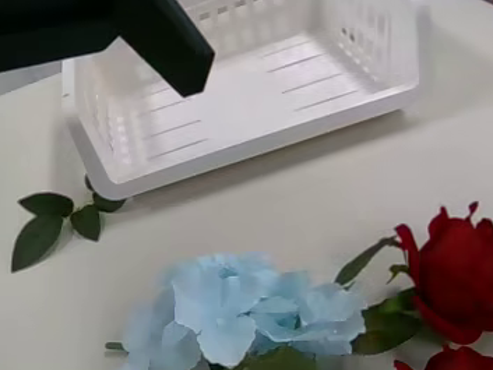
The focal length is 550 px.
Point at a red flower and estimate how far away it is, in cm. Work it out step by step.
Pixel: (462, 279)
Edge pixels: (444, 208), (477, 336)
Apparent size = √((477 - 444)² + (336 - 208)²) = 132 px
Real size ≈ 9.1 cm
Depth = focal length × real size / apparent size = 550 × 9.1 / 132 = 37.9 cm
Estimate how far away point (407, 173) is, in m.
0.508
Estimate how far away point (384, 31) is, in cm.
58.6
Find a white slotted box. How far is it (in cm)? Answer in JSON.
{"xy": [327, 34], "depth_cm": 72.5}
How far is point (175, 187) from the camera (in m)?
0.592
